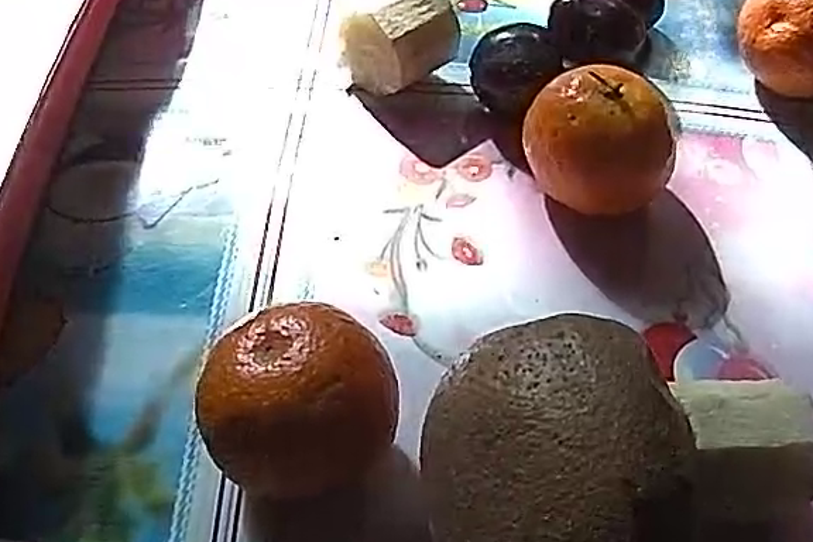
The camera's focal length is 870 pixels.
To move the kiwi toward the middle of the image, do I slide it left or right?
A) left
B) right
A) left
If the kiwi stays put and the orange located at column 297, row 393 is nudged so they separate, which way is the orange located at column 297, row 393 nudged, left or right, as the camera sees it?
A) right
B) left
B) left
